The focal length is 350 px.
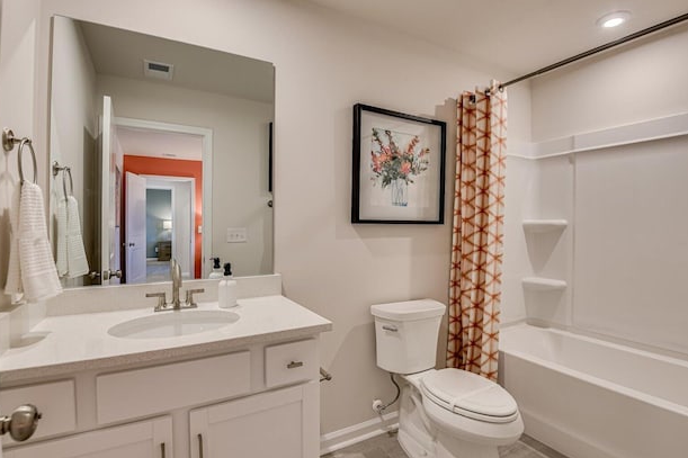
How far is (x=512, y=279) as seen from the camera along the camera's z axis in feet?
8.91

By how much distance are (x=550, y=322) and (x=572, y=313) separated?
186 mm

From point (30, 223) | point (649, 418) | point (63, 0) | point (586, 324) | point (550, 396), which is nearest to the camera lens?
point (30, 223)

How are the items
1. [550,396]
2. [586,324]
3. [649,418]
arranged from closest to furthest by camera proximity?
[649,418] < [550,396] < [586,324]

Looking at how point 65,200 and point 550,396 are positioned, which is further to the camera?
point 550,396

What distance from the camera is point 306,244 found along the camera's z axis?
74.2 inches

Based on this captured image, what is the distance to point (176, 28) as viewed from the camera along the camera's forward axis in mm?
1571

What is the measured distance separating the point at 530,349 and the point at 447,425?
1.38m

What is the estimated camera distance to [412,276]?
2.27 m

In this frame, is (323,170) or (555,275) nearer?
(323,170)

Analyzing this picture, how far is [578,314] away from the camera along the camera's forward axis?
2502 millimetres

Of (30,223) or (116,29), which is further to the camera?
(116,29)

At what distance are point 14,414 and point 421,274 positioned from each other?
2037 mm

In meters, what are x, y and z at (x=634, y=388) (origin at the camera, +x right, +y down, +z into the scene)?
(1.73, 0.95, 2.09)

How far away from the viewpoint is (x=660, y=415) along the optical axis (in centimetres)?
158

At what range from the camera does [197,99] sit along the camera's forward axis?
1652 millimetres

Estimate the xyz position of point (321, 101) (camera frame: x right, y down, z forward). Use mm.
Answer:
(-122, -691, 1917)

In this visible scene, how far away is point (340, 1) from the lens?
1.88 m

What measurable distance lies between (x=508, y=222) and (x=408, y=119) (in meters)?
1.17

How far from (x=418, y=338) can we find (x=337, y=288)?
1.75ft

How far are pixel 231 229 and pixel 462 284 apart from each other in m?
1.48

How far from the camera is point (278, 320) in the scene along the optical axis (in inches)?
52.0

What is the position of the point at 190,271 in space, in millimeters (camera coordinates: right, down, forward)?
(-709, 199, 1630)
